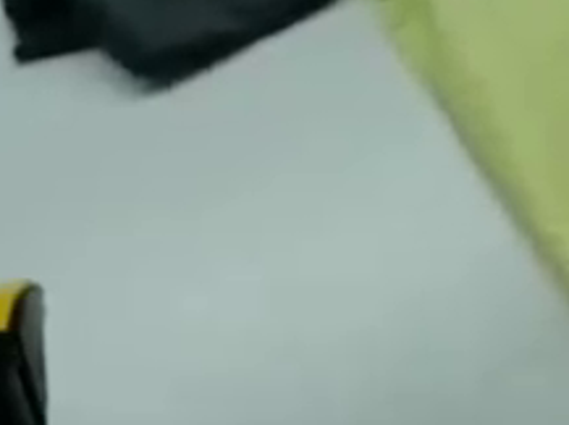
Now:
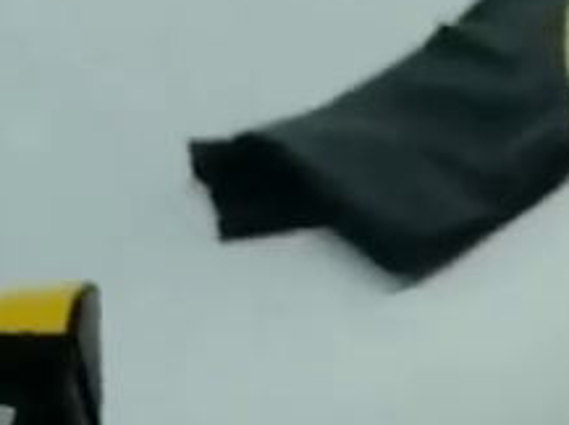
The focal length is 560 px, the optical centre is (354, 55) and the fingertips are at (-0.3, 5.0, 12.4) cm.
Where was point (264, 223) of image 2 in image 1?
[53, 48]
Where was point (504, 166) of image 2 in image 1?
out of view
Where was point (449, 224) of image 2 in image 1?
[192, 35]
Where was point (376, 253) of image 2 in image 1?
[128, 62]
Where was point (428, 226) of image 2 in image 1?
[171, 37]
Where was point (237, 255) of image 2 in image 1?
[26, 76]
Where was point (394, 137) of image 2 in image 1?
out of view
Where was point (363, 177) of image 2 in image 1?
[130, 1]
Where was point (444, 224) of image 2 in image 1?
[187, 35]
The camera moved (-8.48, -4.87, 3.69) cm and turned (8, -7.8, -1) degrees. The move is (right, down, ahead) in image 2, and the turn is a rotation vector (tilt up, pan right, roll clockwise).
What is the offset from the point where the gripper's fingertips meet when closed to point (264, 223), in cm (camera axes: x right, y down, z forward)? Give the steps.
In image 1: (53, 48)
Lens distortion: too large to triangulate
Depth by eye ≈ 26.1 cm
Right of the camera ≈ -4.4 cm
Down from the camera ≈ 8.1 cm
From the fingertips = (right, down, depth) - fingertips = (-4.4, 8.1, 26.1) - (-0.3, 5.0, 12.4) = (-4.1, 3.1, 13.7) cm
Between the fingers? no
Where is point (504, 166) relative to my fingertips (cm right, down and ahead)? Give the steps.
In image 1: out of view, so can't triangulate
Depth by eye ≈ 27.4 cm
Right of the camera ≈ 7.6 cm
Down from the camera ≈ 5.6 cm
From the fingertips = (right, down, depth) - fingertips = (7.6, 5.6, 27.4) - (-0.3, 5.0, 12.4) = (7.9, 0.6, 15.0) cm
Between the fingers? no
